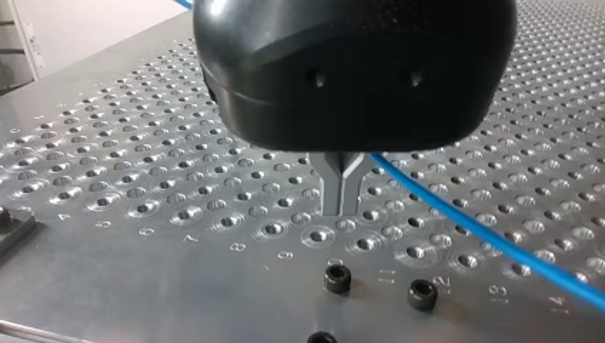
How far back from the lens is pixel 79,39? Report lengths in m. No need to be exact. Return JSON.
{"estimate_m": 1.40}
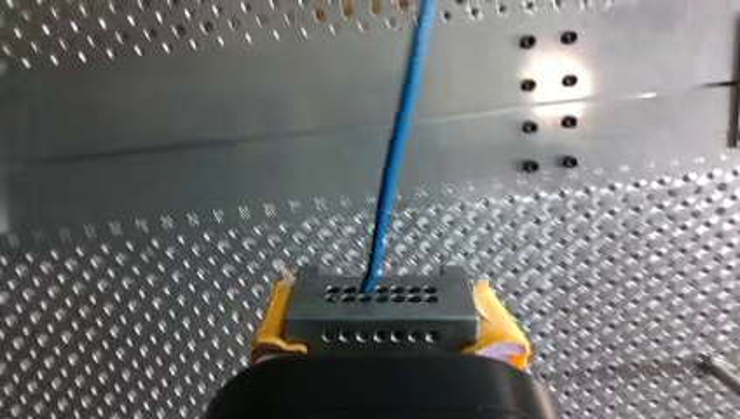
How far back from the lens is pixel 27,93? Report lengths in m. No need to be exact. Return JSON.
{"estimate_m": 0.38}
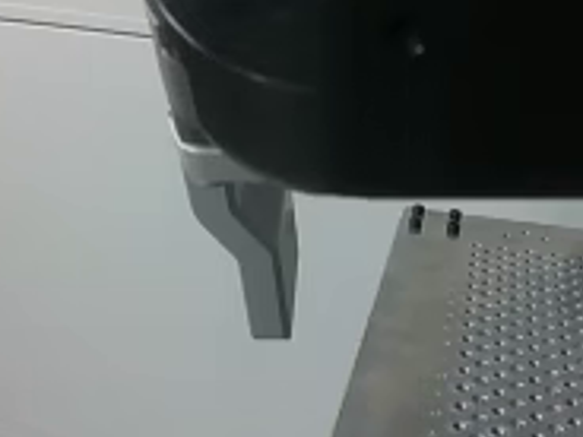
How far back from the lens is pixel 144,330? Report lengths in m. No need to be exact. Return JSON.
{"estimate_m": 1.41}
